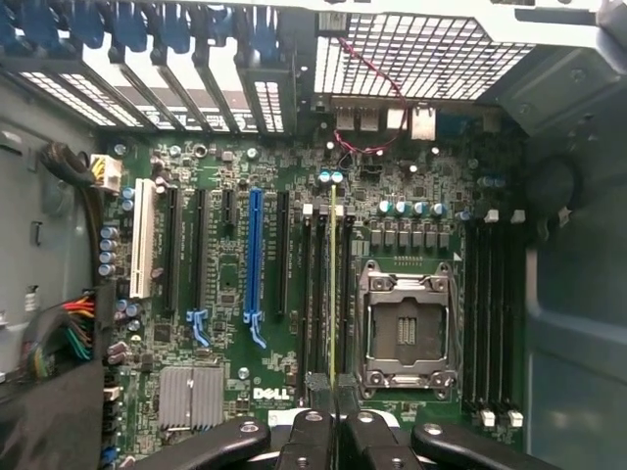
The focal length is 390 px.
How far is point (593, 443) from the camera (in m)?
0.227
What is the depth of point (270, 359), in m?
0.291
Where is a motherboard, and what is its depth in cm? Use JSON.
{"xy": [268, 264], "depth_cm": 29.4}
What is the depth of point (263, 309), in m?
0.292
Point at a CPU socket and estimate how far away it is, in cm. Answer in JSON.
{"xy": [406, 322], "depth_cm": 29.2}
